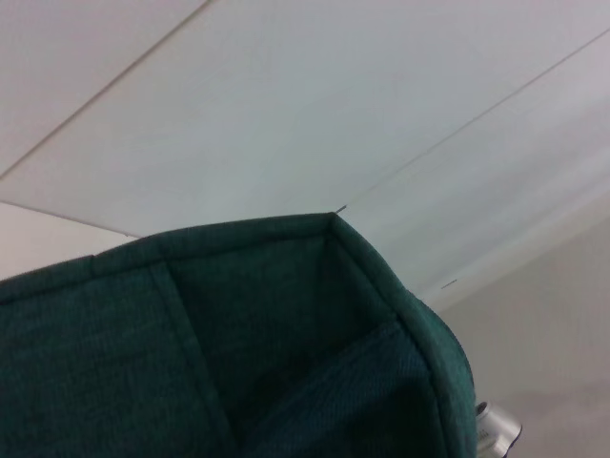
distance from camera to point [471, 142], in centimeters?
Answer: 67.5 cm
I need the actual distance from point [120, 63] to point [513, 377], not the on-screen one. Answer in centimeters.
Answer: 139.5 cm
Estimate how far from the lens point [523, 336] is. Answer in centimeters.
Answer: 148.8 cm
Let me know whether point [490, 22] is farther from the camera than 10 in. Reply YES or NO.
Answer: YES
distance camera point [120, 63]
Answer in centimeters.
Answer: 35.4 cm
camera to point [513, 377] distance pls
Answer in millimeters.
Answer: 1492 mm
